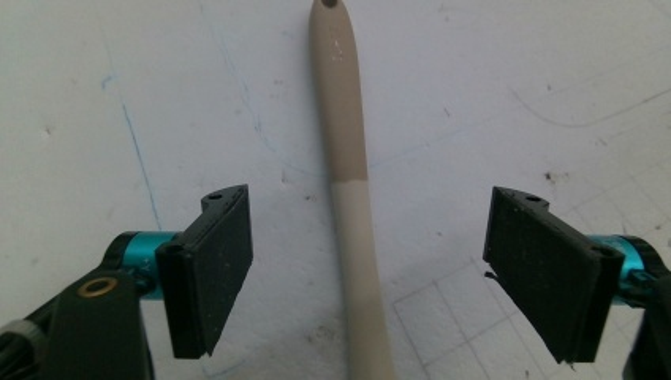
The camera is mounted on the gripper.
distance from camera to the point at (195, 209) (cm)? Its depth is about 14.5 cm.
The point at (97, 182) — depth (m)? Close to 0.146 m.
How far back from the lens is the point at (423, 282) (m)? Close to 0.139 m.
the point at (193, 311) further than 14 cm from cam No.
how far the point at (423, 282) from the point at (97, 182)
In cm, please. The distance is about 14.4 cm.
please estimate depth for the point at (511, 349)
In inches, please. The camera is 5.2 in from the point at (511, 349).
